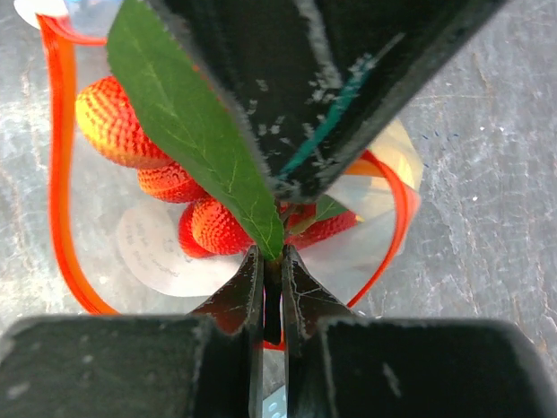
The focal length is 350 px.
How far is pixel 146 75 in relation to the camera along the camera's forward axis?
4.23 inches

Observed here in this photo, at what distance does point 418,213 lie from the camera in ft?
1.12

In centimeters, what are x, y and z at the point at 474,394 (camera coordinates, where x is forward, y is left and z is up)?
(3.0, -1.7, -1.6)

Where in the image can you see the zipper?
(59, 173)

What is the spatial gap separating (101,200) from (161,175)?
14.6 centimetres

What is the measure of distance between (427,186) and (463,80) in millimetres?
115

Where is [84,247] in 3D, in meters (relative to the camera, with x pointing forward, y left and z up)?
(0.282, 0.157, -0.031)

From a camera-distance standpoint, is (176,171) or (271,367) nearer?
(176,171)

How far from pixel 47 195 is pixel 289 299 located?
265 millimetres

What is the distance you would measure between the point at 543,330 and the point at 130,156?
17.42 inches

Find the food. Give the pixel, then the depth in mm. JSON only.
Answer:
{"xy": [207, 222], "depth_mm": 174}

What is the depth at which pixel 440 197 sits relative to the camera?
0.35 m

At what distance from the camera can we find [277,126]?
68mm

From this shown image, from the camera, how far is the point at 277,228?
0.400 feet

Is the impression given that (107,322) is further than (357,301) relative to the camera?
No

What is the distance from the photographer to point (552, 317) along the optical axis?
1.228 feet

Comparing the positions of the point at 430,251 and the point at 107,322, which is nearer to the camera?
the point at 107,322

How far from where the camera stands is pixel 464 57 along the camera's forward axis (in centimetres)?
35.1

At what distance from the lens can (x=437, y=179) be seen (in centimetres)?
34.6
